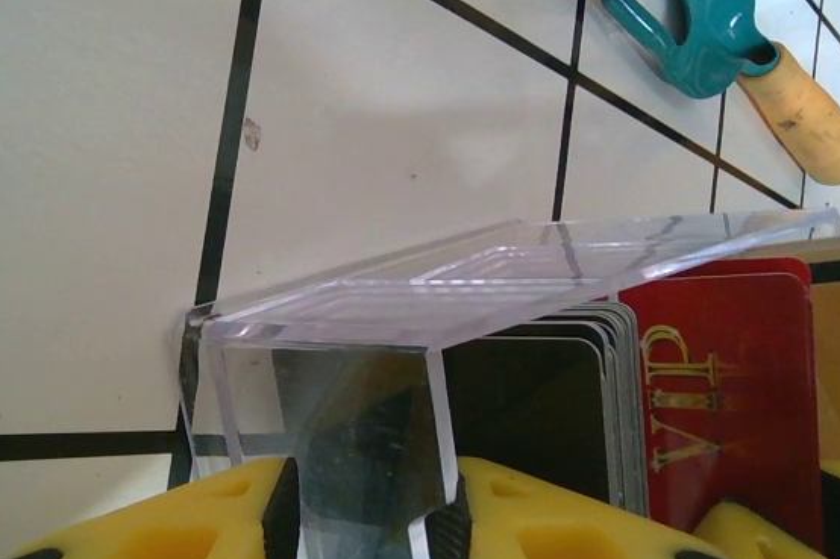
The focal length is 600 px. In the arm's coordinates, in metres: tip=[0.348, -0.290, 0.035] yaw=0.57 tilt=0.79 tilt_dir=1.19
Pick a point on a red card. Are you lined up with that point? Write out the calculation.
Red card: at (727, 340)
Spot straight below the gripper: (367, 485)
Offset right in the image ≈ 0.052 m
Offset up in the image ≈ 0.021 m
Image right, in the arm's axes = (cos(yaw), sin(yaw)) = (cos(0.57), sin(0.57)) = (0.842, 0.540)
Image up, in the arm's axes = (-sin(yaw), cos(yaw)) = (-0.540, 0.842)
Move = offset right · image right + offset up · image up = 0.052 · (0.842, 0.540) + 0.021 · (-0.540, 0.842) = (0.032, 0.046) m
Target = tip + move = (0.348, -0.290) + (0.032, 0.046) = (0.380, -0.244) m
Length of the move = √(0.032² + 0.046²) = 0.056 m
Lined up (within 0.02 m)? 0.056 ≥ 0.02, so no
